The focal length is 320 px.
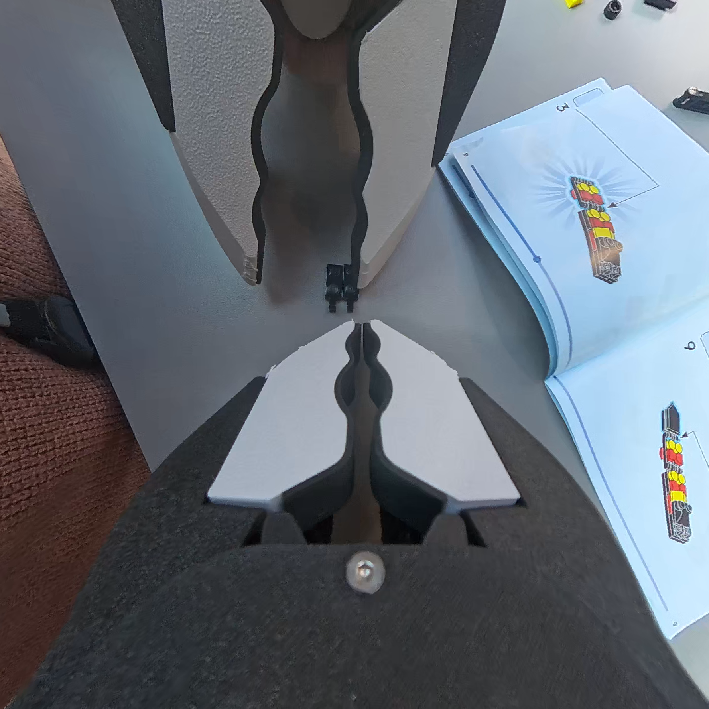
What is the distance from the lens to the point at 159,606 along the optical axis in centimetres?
4.7

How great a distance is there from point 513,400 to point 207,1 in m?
0.174

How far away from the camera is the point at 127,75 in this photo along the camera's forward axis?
0.152m

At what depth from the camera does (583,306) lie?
13.1 centimetres

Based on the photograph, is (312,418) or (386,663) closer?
(386,663)

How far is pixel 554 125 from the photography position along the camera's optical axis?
0.154m

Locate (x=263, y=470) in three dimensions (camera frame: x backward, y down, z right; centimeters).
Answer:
(-6.9, 2.5, -1.9)

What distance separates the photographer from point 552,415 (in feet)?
0.507

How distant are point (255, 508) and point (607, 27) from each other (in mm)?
273

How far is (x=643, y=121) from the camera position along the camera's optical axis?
149mm

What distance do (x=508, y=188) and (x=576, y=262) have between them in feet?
0.150

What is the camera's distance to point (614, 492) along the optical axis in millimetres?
153

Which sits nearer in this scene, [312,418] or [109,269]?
[312,418]

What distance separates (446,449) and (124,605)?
0.062 meters

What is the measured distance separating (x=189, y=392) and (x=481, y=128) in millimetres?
192

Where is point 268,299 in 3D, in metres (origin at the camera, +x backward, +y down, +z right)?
(-0.152, -0.026, -0.040)

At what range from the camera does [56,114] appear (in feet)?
0.494

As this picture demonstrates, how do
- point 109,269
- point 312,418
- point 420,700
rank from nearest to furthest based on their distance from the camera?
1. point 420,700
2. point 312,418
3. point 109,269

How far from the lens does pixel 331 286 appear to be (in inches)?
5.86

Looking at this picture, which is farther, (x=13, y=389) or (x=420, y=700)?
(x=13, y=389)

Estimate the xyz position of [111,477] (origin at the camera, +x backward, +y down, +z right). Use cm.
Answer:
(-15.4, 5.7, -11.3)

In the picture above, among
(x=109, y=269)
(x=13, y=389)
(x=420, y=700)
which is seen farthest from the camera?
(x=109, y=269)

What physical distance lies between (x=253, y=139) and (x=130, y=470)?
16.2 cm
